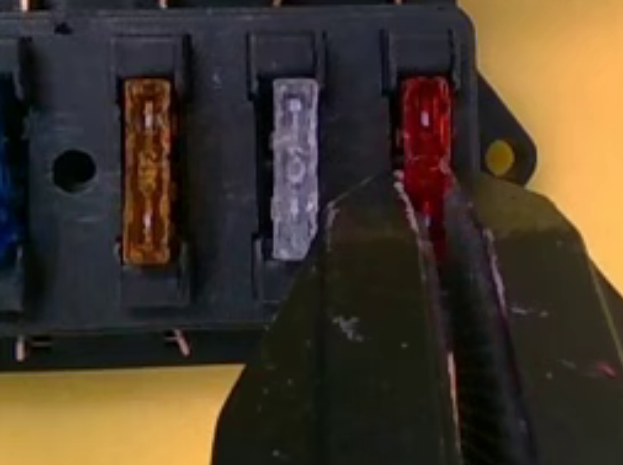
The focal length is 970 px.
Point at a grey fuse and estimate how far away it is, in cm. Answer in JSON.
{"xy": [294, 136], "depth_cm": 11.1}
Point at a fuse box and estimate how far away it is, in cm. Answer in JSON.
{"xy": [35, 170], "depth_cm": 11.5}
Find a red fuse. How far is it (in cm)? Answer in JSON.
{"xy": [424, 97], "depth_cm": 11.3}
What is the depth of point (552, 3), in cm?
13.9
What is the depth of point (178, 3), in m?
0.129
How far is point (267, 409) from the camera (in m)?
0.065
